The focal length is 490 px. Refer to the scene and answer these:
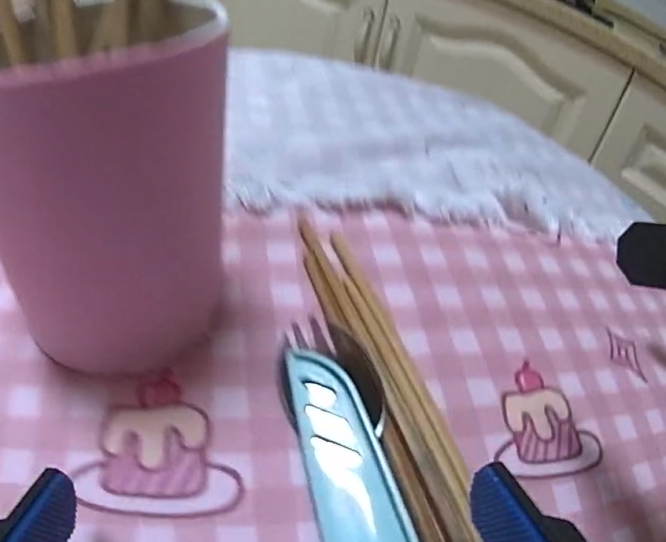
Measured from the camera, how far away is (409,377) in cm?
17.3

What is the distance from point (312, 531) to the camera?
12.9cm

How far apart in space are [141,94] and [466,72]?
2.473 feet

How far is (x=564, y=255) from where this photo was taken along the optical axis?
25.6cm

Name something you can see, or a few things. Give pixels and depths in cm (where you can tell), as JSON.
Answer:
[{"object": "pink cup", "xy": [98, 186], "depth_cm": 10.2}, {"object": "spoon", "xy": [358, 375], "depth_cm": 16.8}, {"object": "light-blue knife", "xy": [370, 517], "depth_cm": 12.6}, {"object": "fork", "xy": [317, 341]}]

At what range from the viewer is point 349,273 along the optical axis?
0.680 feet

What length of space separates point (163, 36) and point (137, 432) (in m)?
0.127

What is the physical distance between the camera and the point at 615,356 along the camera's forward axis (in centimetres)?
21.0

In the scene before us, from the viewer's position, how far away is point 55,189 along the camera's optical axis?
98 mm

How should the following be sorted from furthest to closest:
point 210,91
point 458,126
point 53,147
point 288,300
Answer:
point 458,126, point 288,300, point 210,91, point 53,147

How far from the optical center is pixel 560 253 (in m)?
0.256

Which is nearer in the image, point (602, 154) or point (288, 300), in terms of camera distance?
point (288, 300)

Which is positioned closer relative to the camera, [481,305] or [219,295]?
[219,295]

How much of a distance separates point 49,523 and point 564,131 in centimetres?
81.8

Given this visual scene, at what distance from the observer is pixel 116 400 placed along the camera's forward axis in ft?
0.479

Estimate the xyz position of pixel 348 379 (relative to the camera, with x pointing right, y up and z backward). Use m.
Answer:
(0.005, -0.035, -0.156)

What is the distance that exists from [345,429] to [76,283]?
9.1cm

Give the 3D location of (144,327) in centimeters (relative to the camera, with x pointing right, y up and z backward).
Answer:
(-5.8, -1.7, -14.2)
